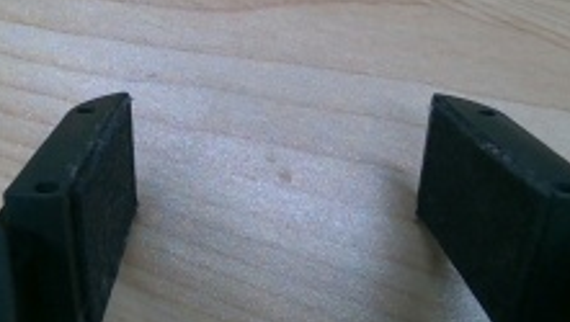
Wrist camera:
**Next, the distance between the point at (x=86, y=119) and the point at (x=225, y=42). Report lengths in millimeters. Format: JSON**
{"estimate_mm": 53}

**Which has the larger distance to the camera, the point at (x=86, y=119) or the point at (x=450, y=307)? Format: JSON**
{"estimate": "point at (x=450, y=307)"}

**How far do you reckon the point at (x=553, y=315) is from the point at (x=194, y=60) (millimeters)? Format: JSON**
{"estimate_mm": 86}

